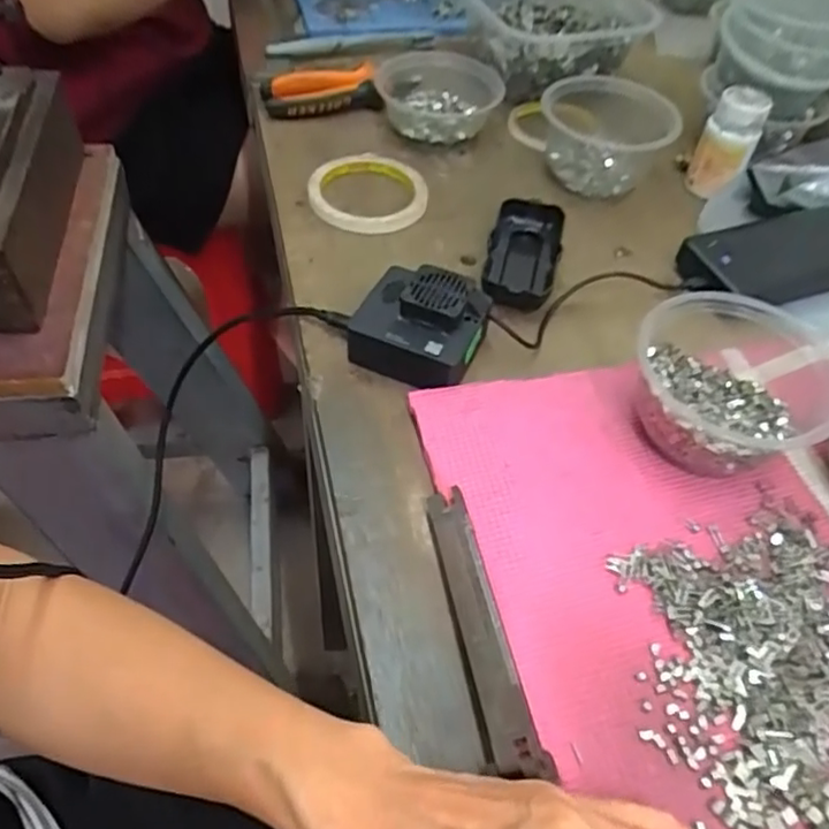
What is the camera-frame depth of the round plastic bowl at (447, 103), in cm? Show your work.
Edge pixels: (375, 86), (504, 86)
Real size across the line of sight ~ 12.2 cm
Apparent size = 504 - 375 = 129 px
Focal length ~ 710 px
Distance from the camera = focal length * real size / apparent size = 710 * 12.2 / 129 = 67.1 cm
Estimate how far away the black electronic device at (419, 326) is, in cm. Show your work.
Edge pixels: (361, 303), (479, 346)
Real size across the line of sight ~ 8.4 cm
Apparent size = sqrt((479 - 361)**2 + (346 - 303)**2) = 126 px
Distance from the camera = focal length * real size / apparent size = 710 * 8.4 / 126 = 47.3 cm
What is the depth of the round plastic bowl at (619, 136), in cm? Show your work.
Edge pixels: (546, 134), (680, 134)
Real size across the line of sight ~ 11.9 cm
Apparent size = 680 - 546 = 134 px
Distance from the camera = focal length * real size / apparent size = 710 * 11.9 / 134 = 63.1 cm
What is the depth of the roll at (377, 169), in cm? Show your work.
Edge pixels: (307, 193), (428, 193)
Real size across the line of sight ~ 10.2 cm
Apparent size = 428 - 307 = 121 px
Distance from the camera = focal length * real size / apparent size = 710 * 10.2 / 121 = 59.9 cm
